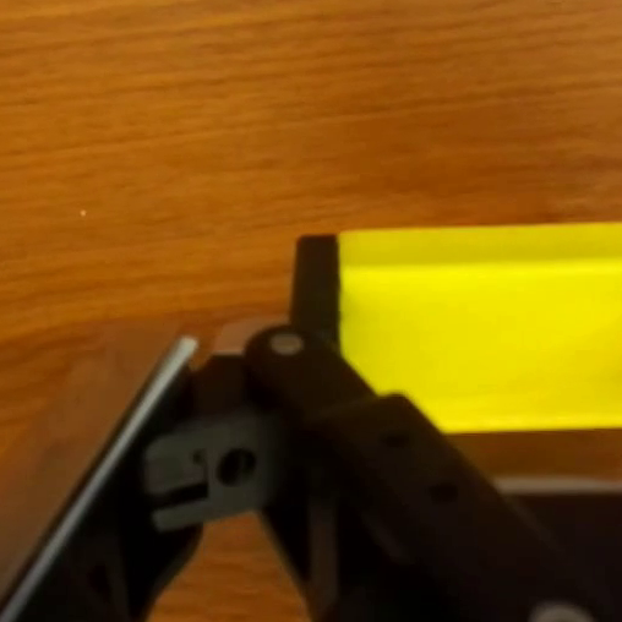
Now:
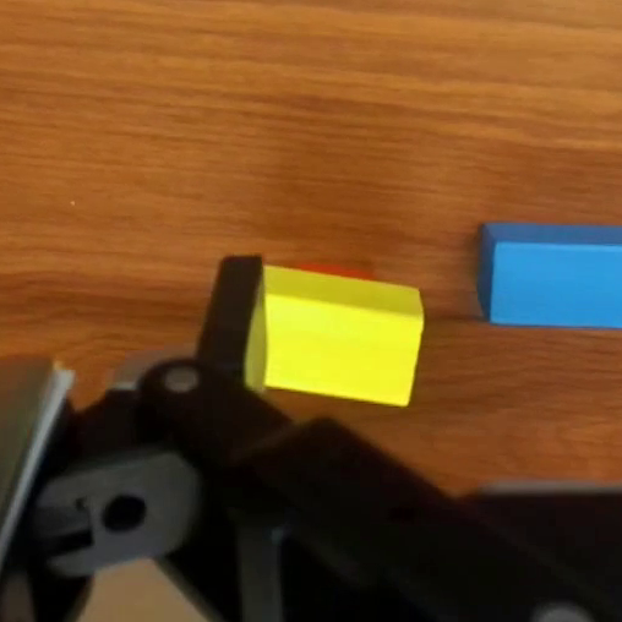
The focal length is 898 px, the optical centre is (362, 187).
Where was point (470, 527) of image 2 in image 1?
on the gripper
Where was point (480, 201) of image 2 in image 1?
out of view
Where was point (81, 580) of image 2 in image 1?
on the gripper
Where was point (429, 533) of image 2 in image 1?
on the gripper
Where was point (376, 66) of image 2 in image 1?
out of view
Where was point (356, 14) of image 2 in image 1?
out of view
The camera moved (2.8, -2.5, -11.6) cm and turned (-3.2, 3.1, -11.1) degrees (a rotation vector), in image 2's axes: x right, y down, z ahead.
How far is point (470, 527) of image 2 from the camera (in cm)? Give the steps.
Same point in image 1: it moves with the camera, so can't triangulate
Depth ≈ 8.0 cm
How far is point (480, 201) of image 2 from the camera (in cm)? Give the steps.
Same point in image 1: out of view, so can't triangulate
Depth ≈ 31.5 cm
